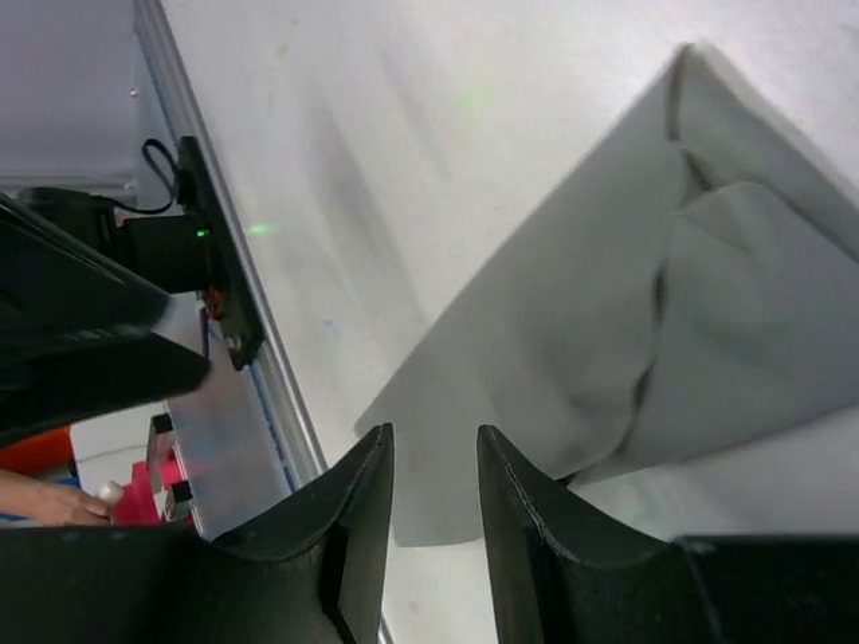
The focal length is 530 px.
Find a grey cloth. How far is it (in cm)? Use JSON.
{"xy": [663, 315], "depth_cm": 13.9}
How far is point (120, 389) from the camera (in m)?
0.20
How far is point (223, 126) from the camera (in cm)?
39.4
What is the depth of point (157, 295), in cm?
15.7
